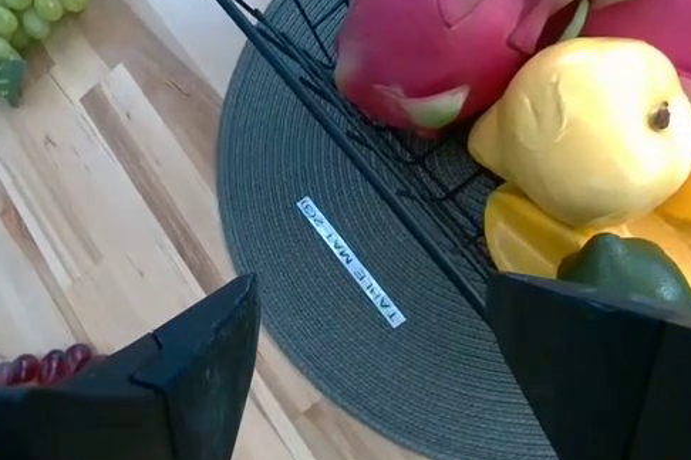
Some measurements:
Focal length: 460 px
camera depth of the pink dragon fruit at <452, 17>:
7 inches
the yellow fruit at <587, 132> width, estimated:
3 inches
